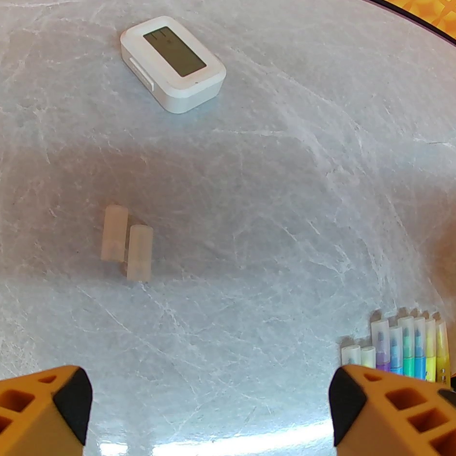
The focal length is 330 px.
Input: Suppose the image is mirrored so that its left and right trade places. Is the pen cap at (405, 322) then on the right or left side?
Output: Left.
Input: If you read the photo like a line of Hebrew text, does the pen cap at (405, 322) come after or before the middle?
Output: Before.
